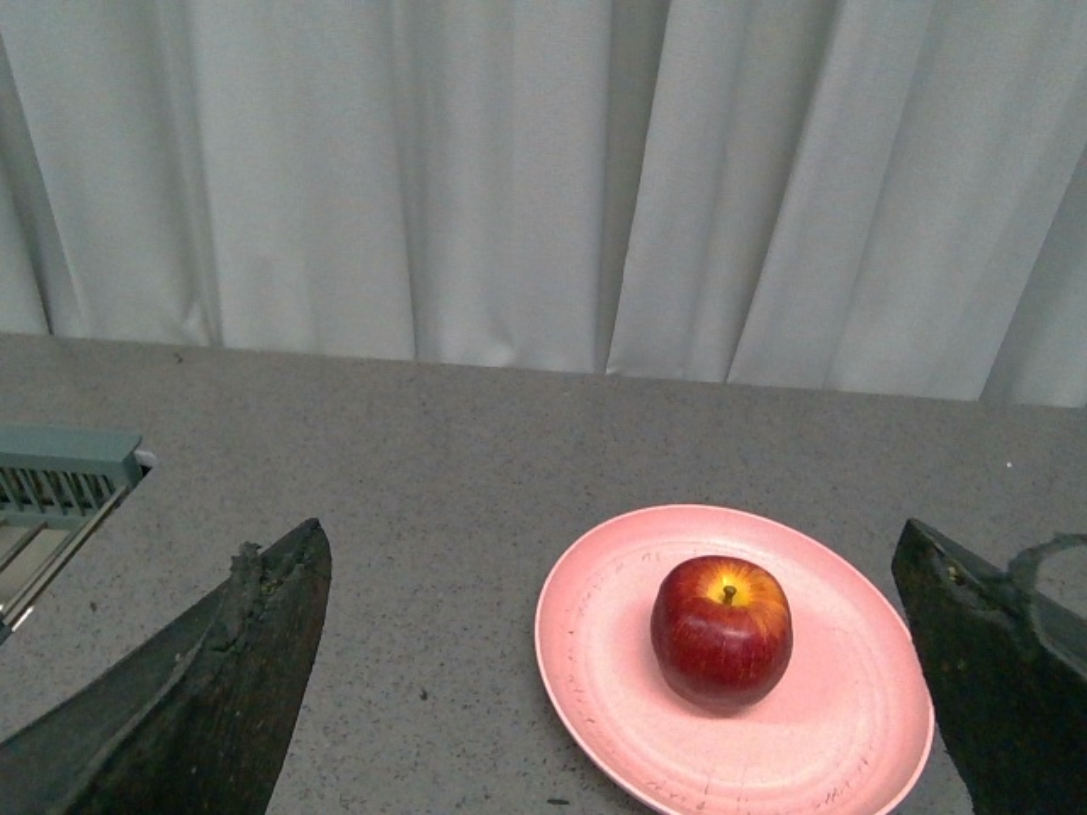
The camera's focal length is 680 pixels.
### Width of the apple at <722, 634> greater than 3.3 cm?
yes

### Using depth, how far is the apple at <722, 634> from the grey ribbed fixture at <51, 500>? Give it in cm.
56.6 cm

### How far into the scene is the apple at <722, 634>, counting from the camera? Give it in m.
0.350 m

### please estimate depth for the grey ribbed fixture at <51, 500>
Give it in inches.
22.8 in

